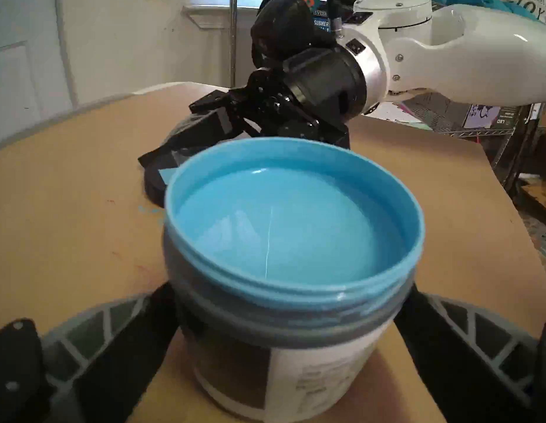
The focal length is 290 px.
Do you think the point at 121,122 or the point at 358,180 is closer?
the point at 358,180

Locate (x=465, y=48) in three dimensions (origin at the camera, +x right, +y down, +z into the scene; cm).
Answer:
(16.3, -14.0, 21.1)

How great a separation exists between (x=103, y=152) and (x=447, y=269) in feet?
0.928

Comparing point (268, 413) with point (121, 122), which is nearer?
point (268, 413)

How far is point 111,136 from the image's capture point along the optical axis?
0.271 m

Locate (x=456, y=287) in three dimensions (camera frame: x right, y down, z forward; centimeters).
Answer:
(10.7, 4.4, 15.3)

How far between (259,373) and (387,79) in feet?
0.823

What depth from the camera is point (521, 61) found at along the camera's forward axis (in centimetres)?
20.3

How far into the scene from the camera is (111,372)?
6.7cm

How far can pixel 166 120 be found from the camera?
12.44 inches

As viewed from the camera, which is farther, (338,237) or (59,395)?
(338,237)

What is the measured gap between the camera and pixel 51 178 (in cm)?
20.4

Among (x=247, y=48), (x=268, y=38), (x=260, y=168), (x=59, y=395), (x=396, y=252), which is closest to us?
(x=59, y=395)

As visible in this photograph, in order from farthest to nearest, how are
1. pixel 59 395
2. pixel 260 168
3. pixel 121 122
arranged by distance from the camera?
pixel 121 122 → pixel 260 168 → pixel 59 395

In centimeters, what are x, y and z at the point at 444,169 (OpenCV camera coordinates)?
(18.0, -4.5, 28.2)

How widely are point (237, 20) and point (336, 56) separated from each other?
0.872 meters

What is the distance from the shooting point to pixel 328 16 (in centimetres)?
21.5

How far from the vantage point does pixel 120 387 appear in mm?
70

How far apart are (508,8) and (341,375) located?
122.2cm

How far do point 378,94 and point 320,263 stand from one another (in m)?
0.221

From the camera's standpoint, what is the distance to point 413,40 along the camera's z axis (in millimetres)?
227

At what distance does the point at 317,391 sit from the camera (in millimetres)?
79

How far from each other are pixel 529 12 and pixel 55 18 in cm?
162.5
